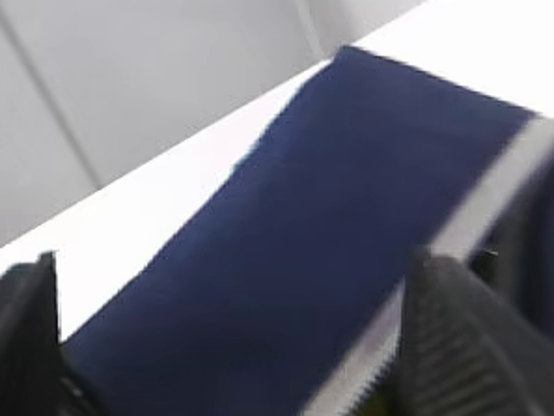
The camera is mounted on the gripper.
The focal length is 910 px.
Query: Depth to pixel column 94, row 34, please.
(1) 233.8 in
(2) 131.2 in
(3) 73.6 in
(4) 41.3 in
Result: (4)
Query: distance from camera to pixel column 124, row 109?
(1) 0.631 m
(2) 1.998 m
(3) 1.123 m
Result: (3)
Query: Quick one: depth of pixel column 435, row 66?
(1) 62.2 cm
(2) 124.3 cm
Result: (1)
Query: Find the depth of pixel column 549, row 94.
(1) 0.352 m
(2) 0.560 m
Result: (2)
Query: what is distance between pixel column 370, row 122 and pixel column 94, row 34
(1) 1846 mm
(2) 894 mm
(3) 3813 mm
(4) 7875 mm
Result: (2)
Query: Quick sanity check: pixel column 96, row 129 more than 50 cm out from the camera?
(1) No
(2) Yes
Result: (2)
